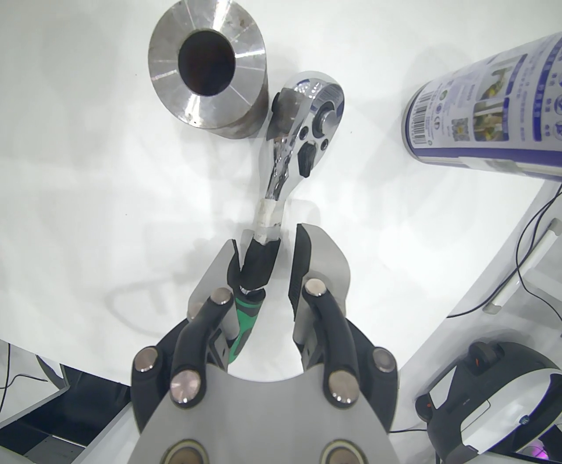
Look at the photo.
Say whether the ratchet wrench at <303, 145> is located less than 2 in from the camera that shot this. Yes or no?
No
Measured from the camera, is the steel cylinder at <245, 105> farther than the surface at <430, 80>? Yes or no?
No
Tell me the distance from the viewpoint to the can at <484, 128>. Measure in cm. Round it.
7 cm
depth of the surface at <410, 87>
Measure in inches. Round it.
4 in
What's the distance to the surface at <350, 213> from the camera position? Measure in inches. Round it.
5 in
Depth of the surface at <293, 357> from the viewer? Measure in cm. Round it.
18 cm
